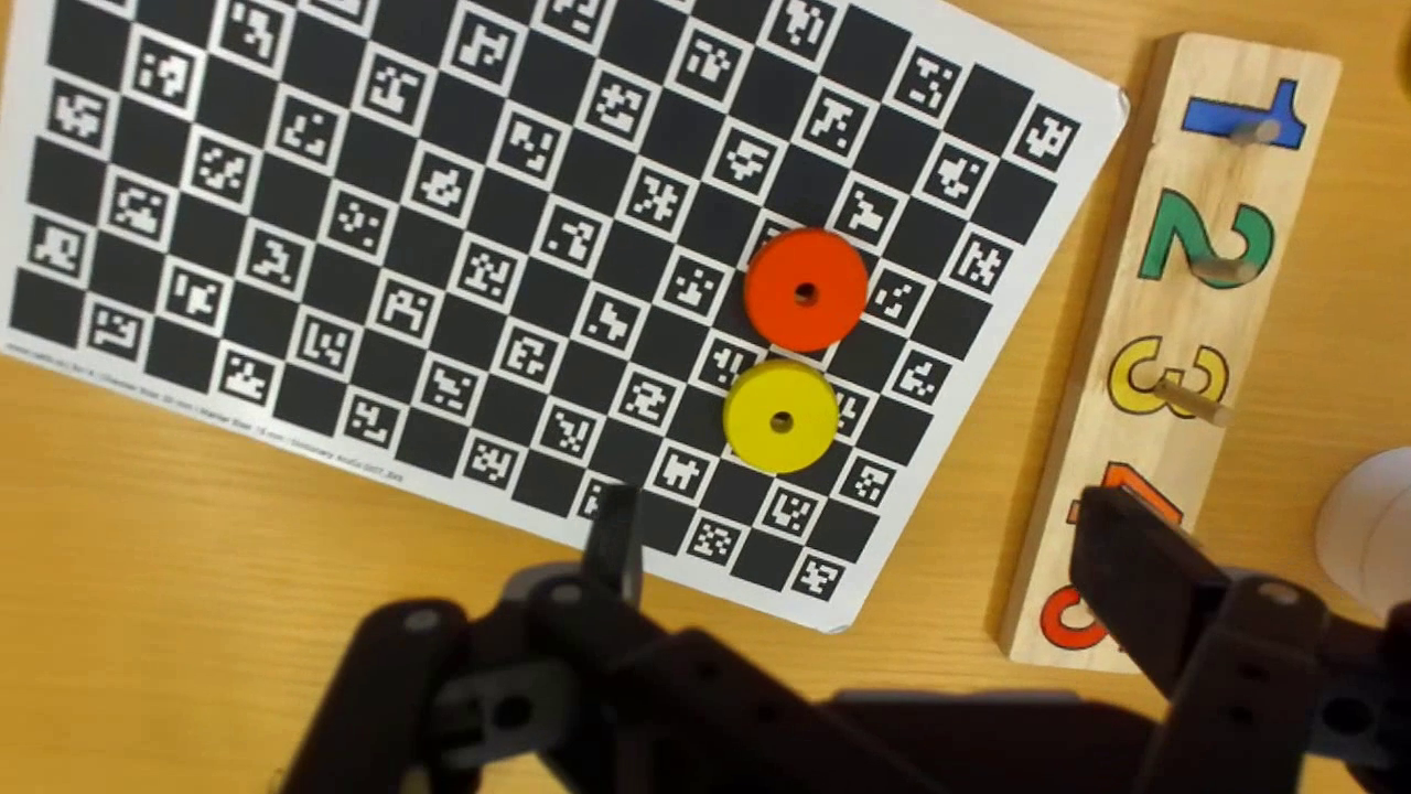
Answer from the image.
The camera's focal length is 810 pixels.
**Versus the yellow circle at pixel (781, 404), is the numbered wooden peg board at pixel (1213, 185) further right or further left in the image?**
right

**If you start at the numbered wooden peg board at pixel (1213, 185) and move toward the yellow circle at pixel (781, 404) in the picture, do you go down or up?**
down

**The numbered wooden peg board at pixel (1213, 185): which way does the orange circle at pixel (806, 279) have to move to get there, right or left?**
right

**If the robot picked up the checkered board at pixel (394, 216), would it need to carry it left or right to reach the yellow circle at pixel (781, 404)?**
right

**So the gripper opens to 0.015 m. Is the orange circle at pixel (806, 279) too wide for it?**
Yep.

